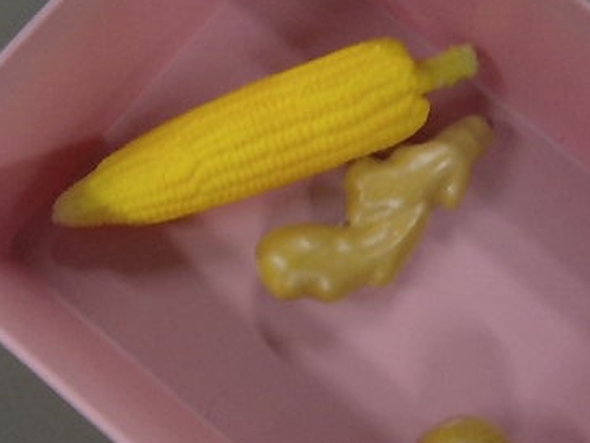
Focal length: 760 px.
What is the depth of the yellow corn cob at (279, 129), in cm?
35.4
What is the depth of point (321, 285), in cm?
34.7
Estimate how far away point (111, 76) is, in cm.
35.6
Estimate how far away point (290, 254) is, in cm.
34.5
